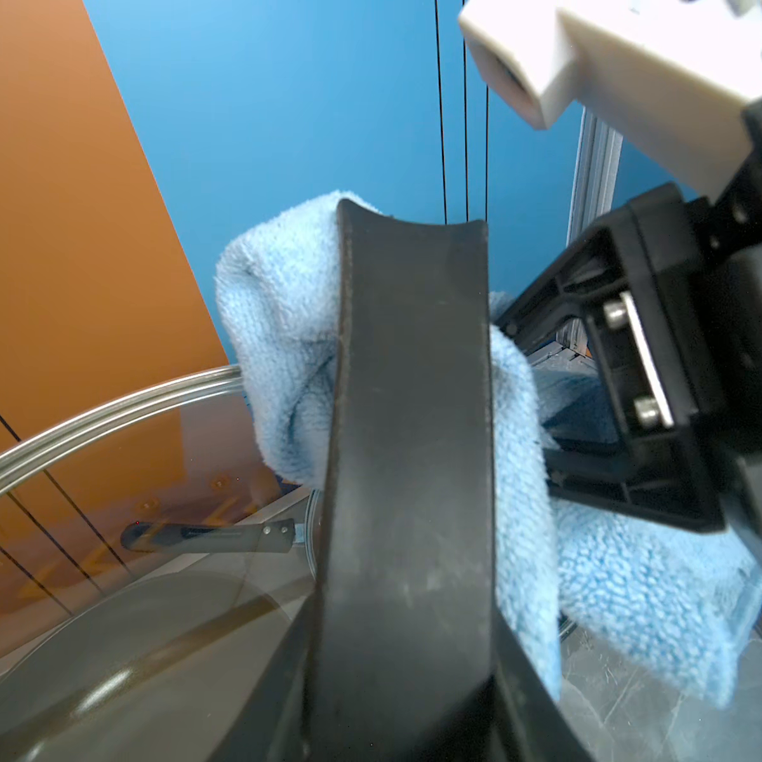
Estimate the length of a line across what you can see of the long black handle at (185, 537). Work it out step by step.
Physical span ≈ 16.9 cm
Edge pixels: (120, 539), (294, 535)
Span in the image = √((294 - 120)² + (539 - 535)²) = 174 px
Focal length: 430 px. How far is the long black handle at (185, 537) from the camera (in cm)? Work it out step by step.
Distance from the camera = focal length · physical span / span in the image = 430 · 16.9 / 174 = 41.8 cm
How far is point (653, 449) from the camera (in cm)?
9.3
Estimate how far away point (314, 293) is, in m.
0.111
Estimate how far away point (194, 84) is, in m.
0.371
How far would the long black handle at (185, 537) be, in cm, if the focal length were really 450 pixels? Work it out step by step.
Distance from the camera = focal length · physical span / span in the image = 450 · 16.9 / 174 = 43.7 cm
